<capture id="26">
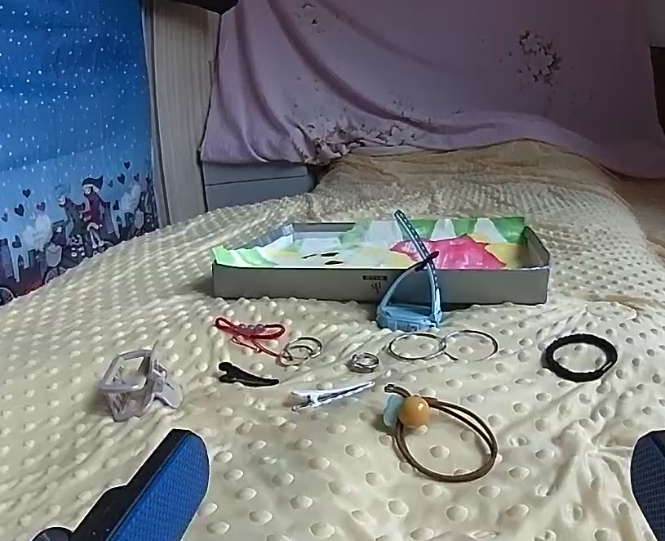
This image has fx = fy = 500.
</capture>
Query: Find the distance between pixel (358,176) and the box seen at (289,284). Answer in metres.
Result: Roughly 1.033 meters in a straight line.
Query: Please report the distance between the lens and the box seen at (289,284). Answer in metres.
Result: Depth: 0.500 meters.
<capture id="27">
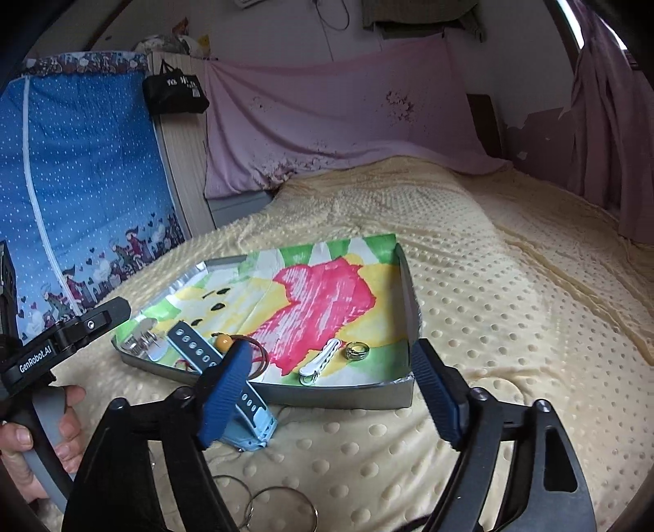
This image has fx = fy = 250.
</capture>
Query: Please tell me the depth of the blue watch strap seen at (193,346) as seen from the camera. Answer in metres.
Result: About 0.134 meters from the camera.
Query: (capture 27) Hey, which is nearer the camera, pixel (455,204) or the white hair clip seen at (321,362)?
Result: It looks like the white hair clip seen at (321,362) is nearer.
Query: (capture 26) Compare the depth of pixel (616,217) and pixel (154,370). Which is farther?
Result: Pixel (616,217) is more distant.
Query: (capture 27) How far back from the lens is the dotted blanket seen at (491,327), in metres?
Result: It's about 0.200 meters away.
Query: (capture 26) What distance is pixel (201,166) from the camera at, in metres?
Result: It's 1.825 meters away.
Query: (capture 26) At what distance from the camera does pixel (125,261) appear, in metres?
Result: I'd say 0.670 meters.
